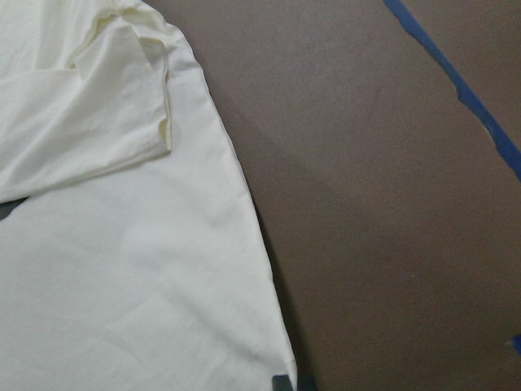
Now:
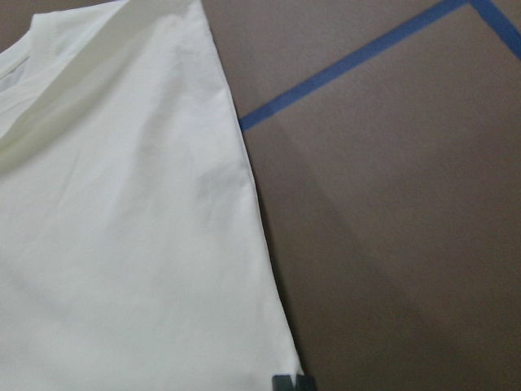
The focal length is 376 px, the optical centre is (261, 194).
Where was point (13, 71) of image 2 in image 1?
out of view
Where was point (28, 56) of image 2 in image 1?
out of view
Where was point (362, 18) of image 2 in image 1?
out of view
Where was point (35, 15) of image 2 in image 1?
out of view
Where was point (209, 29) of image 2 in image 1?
out of view
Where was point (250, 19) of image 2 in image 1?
out of view
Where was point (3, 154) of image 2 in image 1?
out of view
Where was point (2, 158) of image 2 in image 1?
out of view
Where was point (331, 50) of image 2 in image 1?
out of view
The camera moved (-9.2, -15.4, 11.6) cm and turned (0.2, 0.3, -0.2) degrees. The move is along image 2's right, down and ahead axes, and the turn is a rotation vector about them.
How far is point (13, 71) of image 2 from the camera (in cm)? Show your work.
Same point in image 1: out of view, so can't triangulate
Estimated depth: about 32.8 cm
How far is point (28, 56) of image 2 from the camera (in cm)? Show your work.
Same point in image 1: out of view, so can't triangulate
Estimated depth: about 32.7 cm
